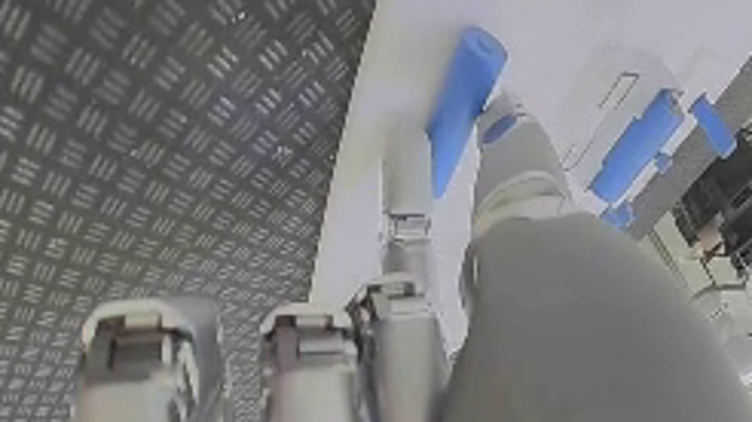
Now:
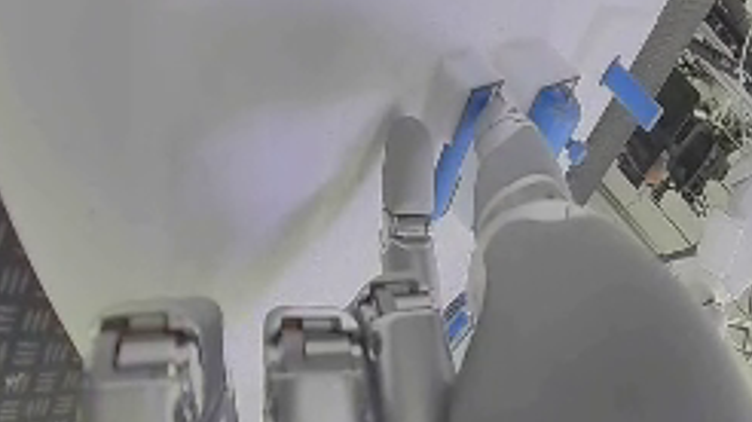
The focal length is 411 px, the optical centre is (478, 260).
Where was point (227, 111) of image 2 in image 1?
[499, 25]
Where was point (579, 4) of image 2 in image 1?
[687, 39]
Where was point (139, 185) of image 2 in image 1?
[439, 45]
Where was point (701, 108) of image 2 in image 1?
out of view
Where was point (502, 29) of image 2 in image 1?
[640, 40]
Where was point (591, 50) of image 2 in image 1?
[687, 80]
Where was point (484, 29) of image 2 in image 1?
[631, 36]
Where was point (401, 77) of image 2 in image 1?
[580, 50]
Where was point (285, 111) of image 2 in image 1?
[522, 41]
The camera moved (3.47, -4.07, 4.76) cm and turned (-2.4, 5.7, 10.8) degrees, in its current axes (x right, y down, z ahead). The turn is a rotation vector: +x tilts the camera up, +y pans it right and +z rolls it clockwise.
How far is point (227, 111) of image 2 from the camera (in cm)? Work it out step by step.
Match in image 1: (499, 25)
Lens distortion: too large to triangulate
Depth ≈ 7.4 cm
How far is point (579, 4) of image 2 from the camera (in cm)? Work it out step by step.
Match in image 1: (687, 39)
Lens distortion: too large to triangulate
Depth ≈ 17.3 cm
